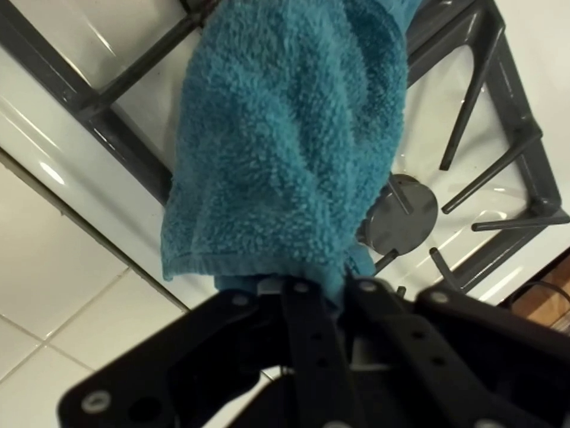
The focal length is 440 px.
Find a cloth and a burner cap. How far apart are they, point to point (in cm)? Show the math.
Cloth: at (290, 148), depth: about 13.8 cm
Burner cap: at (403, 216), depth: about 35.6 cm
Offset in the image plane: about 12.3 cm
Depth offset = 35.6 - 13.8 = 21.8 cm
Distance = sqrt(offset in the image plane^2 + depth offset^2) = sqrt(12.3^2 + 21.8^2) = 25.0 cm
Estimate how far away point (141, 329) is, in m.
0.321
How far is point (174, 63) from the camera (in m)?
0.270
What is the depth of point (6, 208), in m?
0.262
